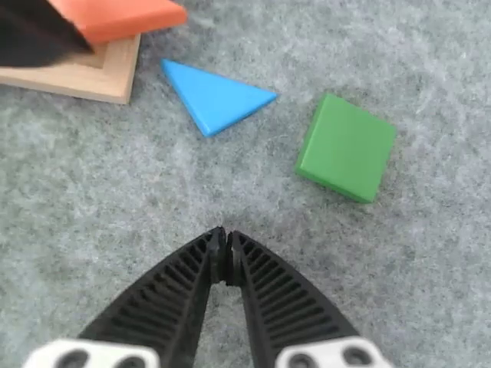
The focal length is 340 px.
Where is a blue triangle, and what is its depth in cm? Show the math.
Position in the image: (215, 98)
Edges: (202, 133), (220, 75)
Size in the image = sqrt((220 - 202)^2 + (133 - 75)^2) = 61 px
Real size: about 2.4 cm
Depth = focal length * real size / size in the image = 340 * 2.4 / 61 = 13.4 cm
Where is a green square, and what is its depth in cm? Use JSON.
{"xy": [347, 147], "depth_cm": 14.3}
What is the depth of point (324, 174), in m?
0.14
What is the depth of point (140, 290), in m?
0.09
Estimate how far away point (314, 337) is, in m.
0.08
